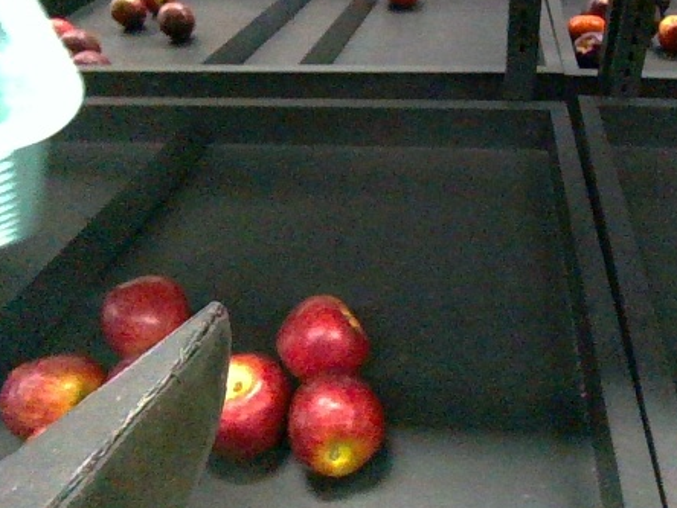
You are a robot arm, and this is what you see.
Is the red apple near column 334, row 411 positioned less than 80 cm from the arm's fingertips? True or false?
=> True.
